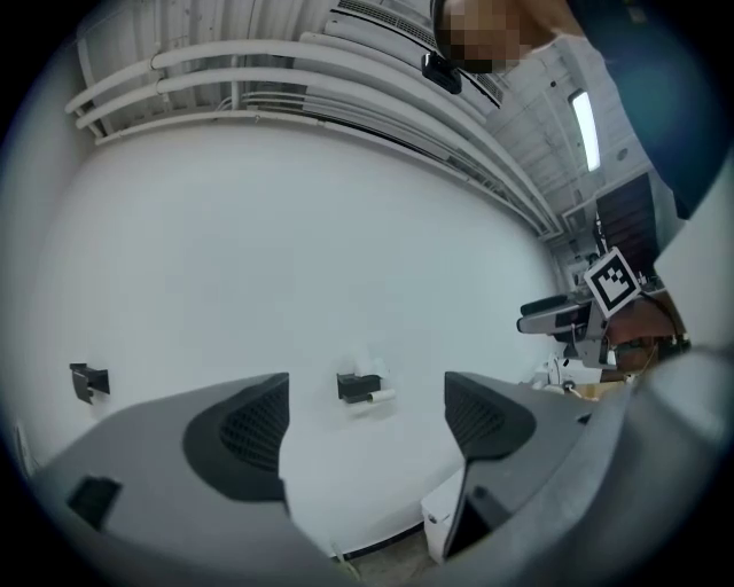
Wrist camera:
**Work out how far pixel (310, 329) is from the camera's viewpoint. Measure in cm.**
56.6

**Depth estimate for pixel (345, 260), please. Measure in cm.**
68.5

**Distance between pixel (382, 408) and pixel (385, 437) please
Measure in cm.**
13.0

**Give the 3D distance separating pixel (310, 329) and pixel (410, 415). Measure in cm.**
54.4

**depth of pixel (212, 302)
Measure in cm.**
45.1

**Compare the depth of pixel (385, 437) and pixel (215, 271); which is closer to the camera?**
pixel (215, 271)

**Please determine how far apart pixel (215, 271) and pixel (345, 260) are. Measure in cm.**
48.7

**So how far away from us is pixel (410, 415) in this picture? Measure in cm.**
62.2

